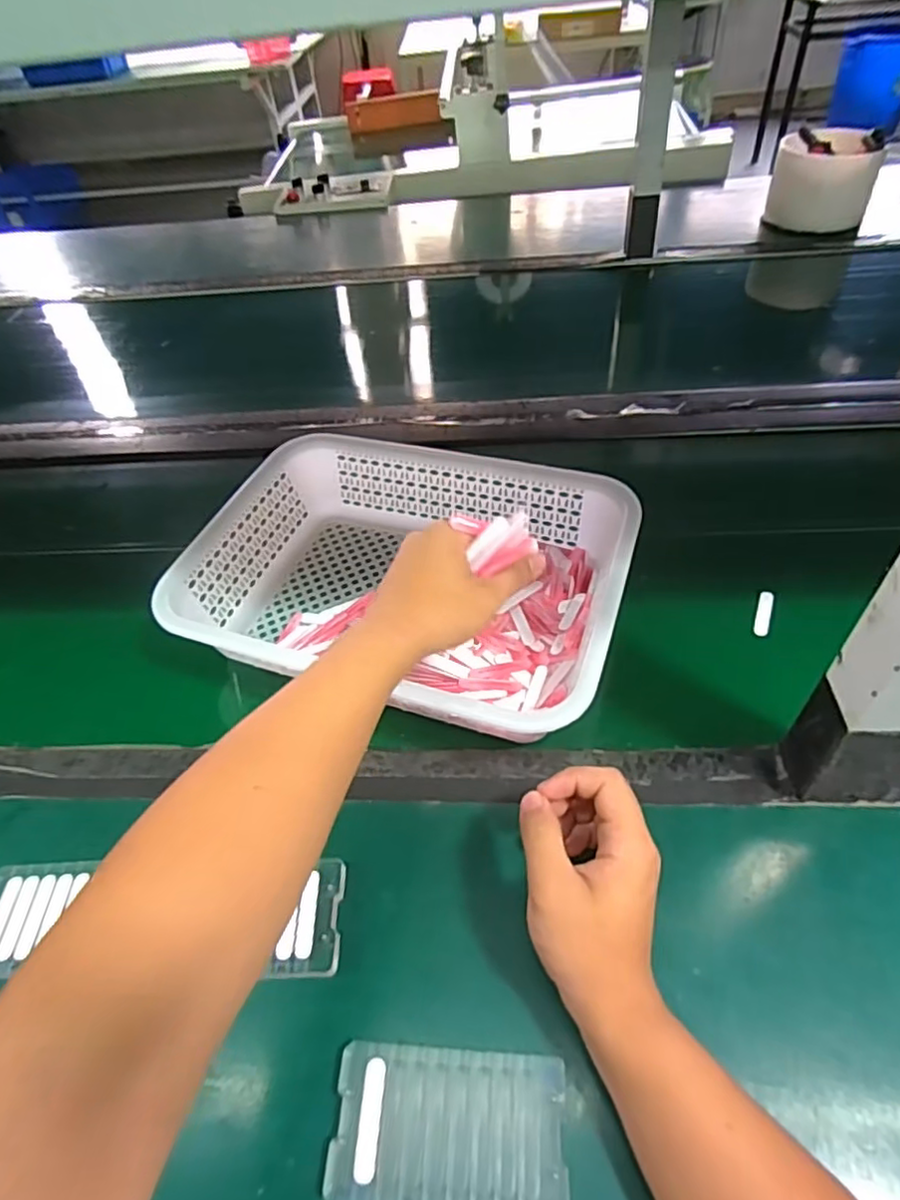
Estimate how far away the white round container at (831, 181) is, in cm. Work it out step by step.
Edges: (769, 181), (876, 181)
True size ≈ 18.5 cm
Apparent size = 876 − 769 = 107 px
Focal length ≈ 640 px
Distance = focal length × true size ÷ apparent size = 640 × 18.5 ÷ 107 = 110.7 cm
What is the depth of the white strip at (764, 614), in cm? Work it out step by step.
Edges: (768, 590), (759, 638)
True size ≈ 4.2 cm
Apparent size = √((768 − 759)² + (638 − 590)²) = 49 px
Distance = focal length × true size ÷ apparent size = 640 × 4.2 ÷ 49 = 54.9 cm
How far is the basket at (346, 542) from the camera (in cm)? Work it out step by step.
Edges: (164, 572), (598, 684)
True size ≈ 39.2 cm
Apparent size = √((598 − 164)² + (684 − 572)²) = 448 px
Distance = focal length × true size ÷ apparent size = 640 × 39.2 ÷ 448 = 56.0 cm
